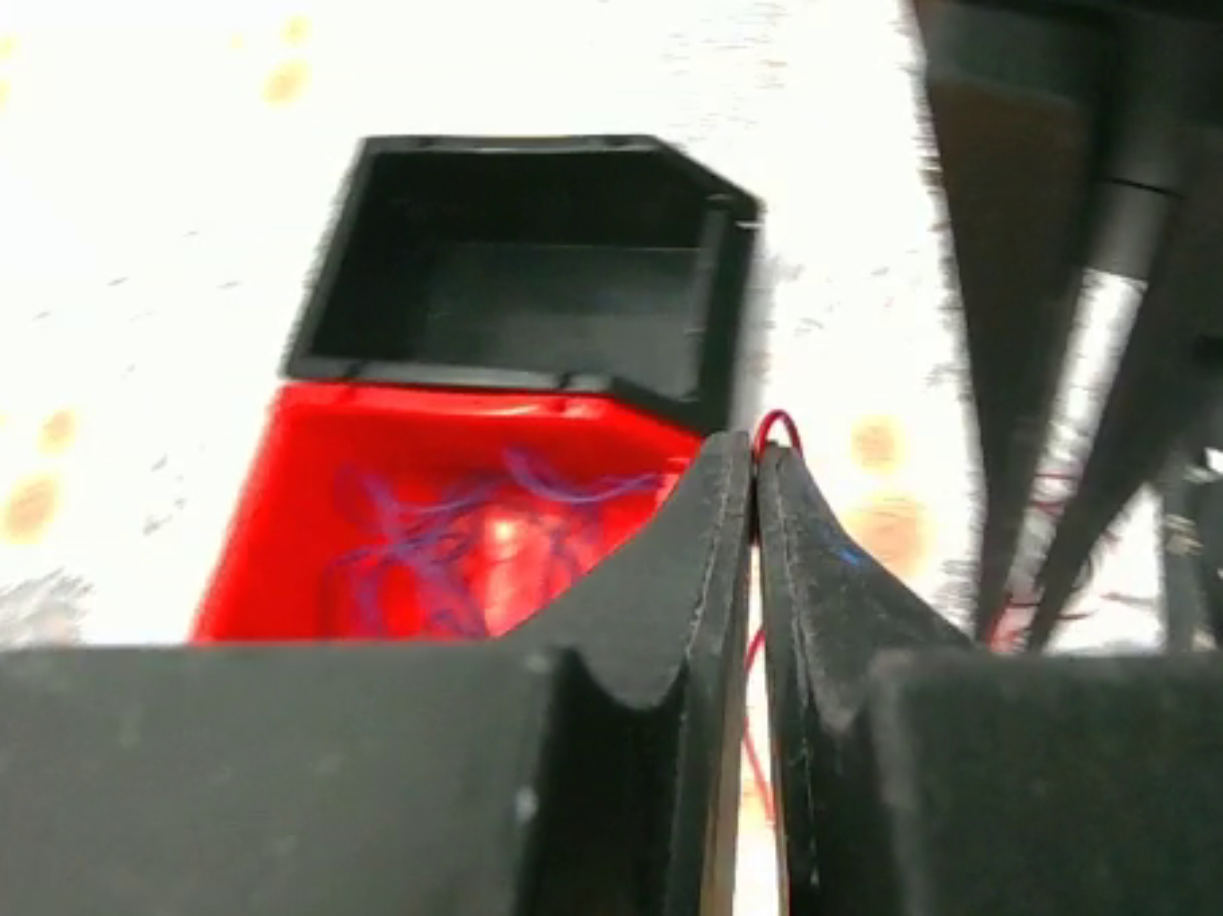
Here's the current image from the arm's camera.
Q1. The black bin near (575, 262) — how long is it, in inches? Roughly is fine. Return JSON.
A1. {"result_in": 7}

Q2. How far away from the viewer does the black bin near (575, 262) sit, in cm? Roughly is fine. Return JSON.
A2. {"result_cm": 52}

